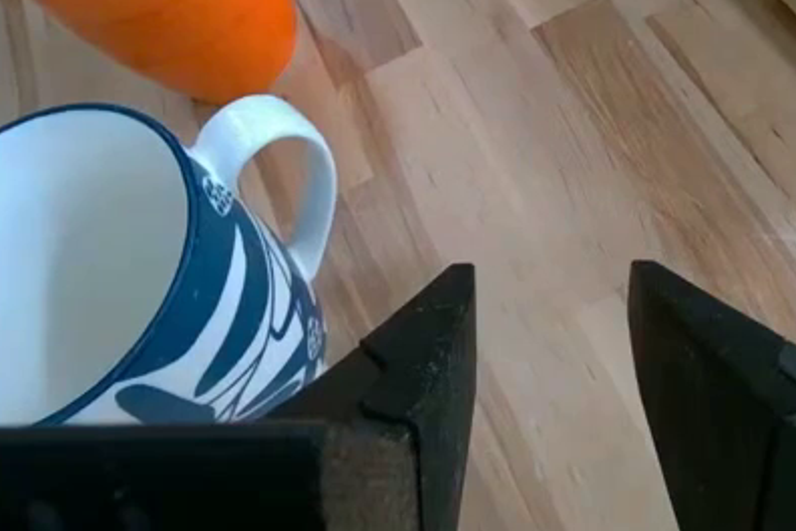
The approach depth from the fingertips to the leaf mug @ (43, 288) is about 6.1 centimetres.
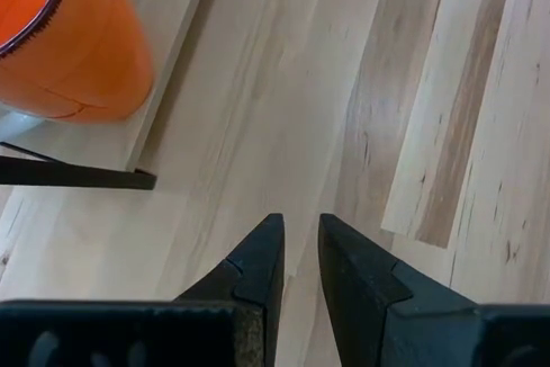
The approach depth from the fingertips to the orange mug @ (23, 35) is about 3.4 centimetres.
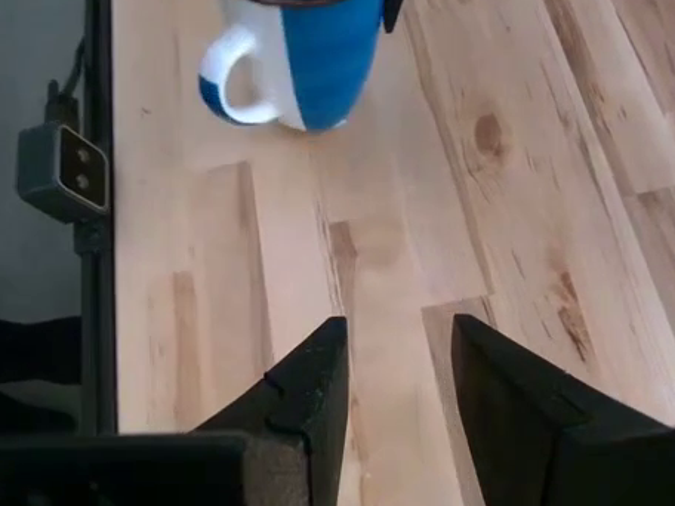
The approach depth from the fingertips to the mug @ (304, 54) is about 16.3 centimetres.
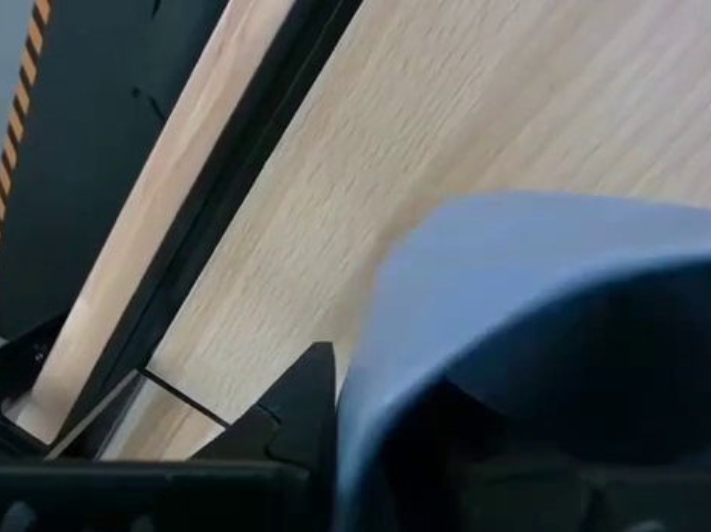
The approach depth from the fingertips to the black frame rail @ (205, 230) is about 6.5 centimetres.
